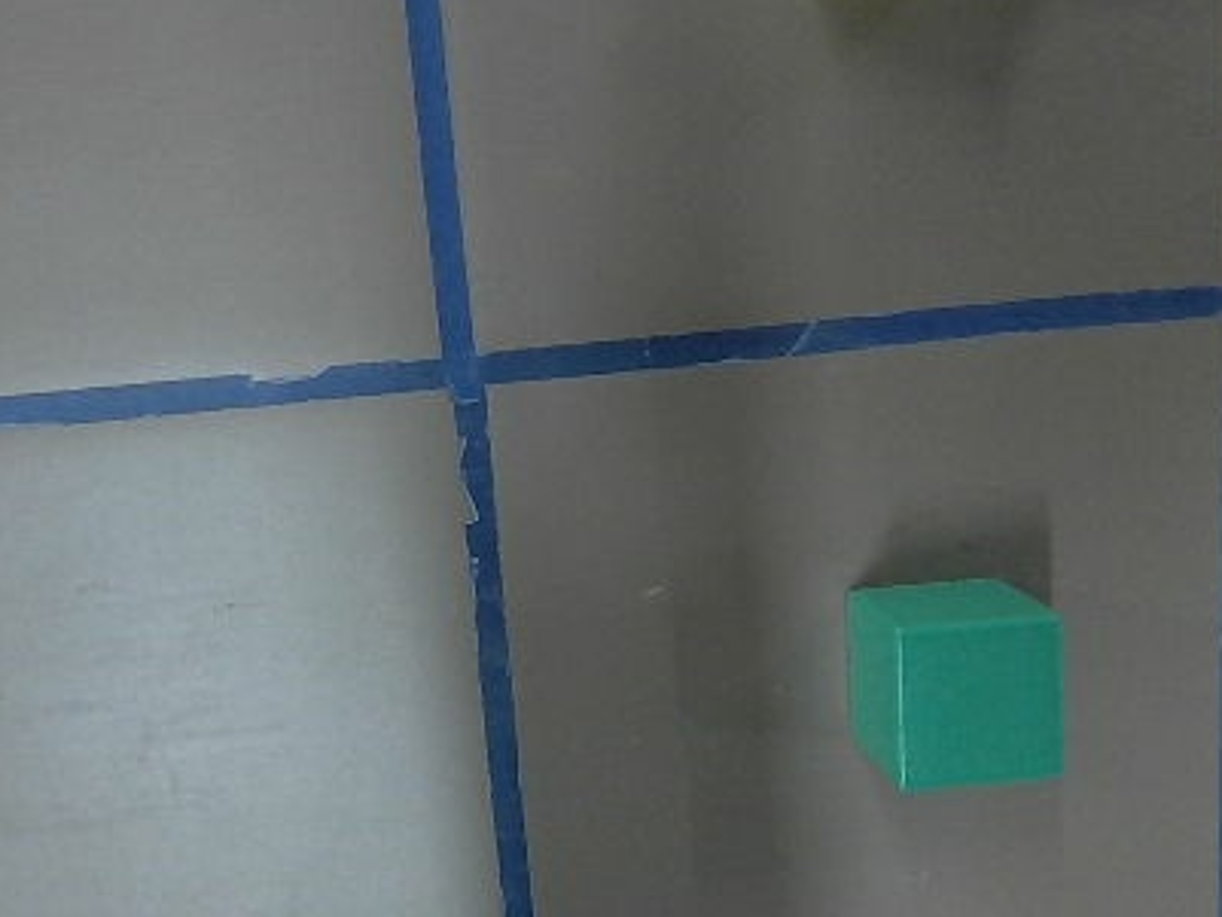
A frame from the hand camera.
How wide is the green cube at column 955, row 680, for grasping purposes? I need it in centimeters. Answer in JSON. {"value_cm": 6.4}
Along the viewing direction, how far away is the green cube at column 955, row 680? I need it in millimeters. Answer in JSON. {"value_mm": 399}
